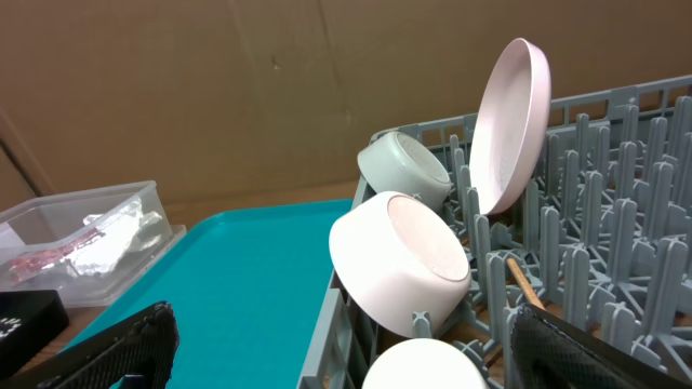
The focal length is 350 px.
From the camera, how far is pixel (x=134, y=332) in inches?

~3.0in.

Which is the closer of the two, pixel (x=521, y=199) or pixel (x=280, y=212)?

Pixel (x=521, y=199).

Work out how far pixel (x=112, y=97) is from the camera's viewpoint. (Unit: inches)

~27.4in.

